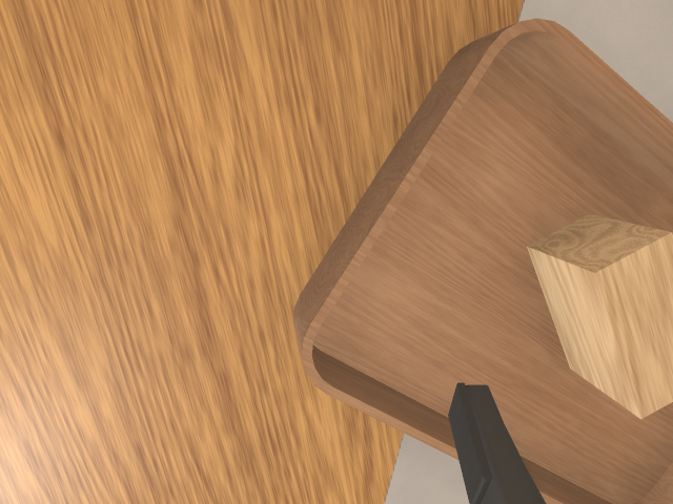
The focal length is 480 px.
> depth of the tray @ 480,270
Estimated at 24.0 cm.
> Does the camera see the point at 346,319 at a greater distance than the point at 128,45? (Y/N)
Y.
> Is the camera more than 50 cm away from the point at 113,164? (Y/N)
N.
